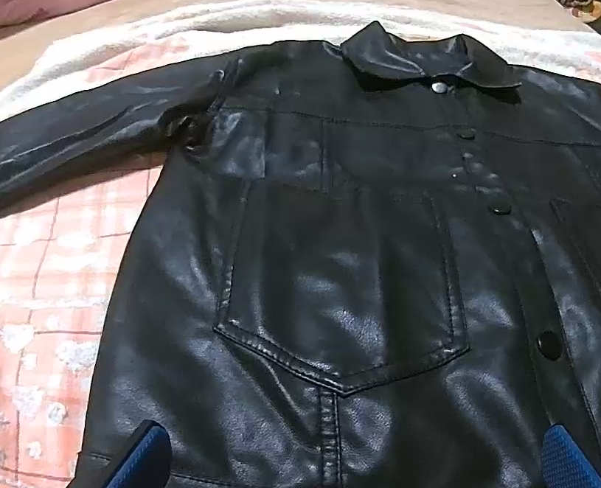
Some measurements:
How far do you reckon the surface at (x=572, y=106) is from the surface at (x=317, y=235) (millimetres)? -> About 373 millimetres.
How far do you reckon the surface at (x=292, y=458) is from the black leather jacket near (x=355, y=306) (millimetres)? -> About 83 millimetres.
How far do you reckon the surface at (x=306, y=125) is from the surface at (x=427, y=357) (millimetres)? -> About 229 millimetres.
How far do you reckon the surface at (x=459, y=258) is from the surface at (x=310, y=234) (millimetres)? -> About 87 millimetres.
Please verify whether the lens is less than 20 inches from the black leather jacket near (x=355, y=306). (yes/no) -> Yes
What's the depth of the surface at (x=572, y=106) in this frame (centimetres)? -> 43.1 centimetres from the camera.
